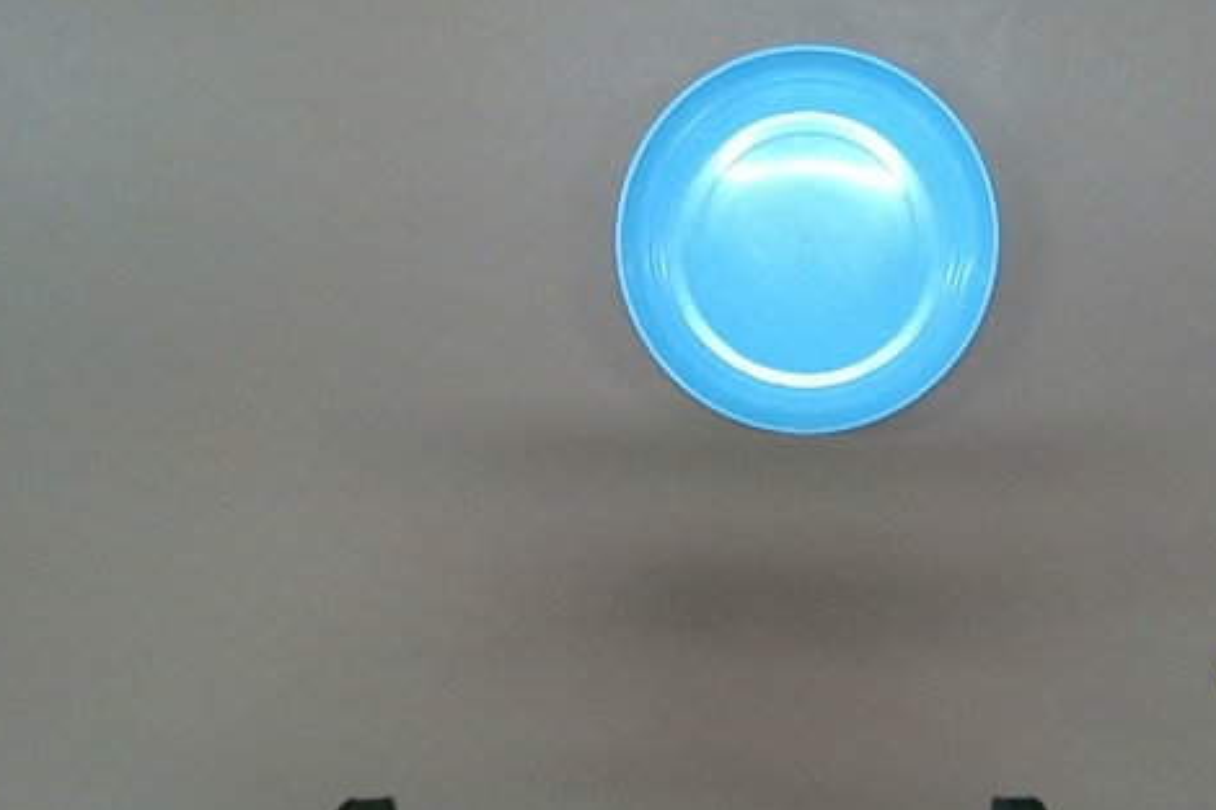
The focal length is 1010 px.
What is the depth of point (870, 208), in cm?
53.3
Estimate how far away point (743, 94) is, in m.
0.519
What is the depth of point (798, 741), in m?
0.601
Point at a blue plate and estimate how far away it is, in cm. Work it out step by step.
Location: (808, 234)
Edge pixels: (807, 47), (807, 433)
Span in pixels = 433 - 47 = 386 px
Physical span ≈ 19.8 cm
Depth = focal length * physical span / span in pixels = 1010 * 19.8 / 386 = 51.8 cm
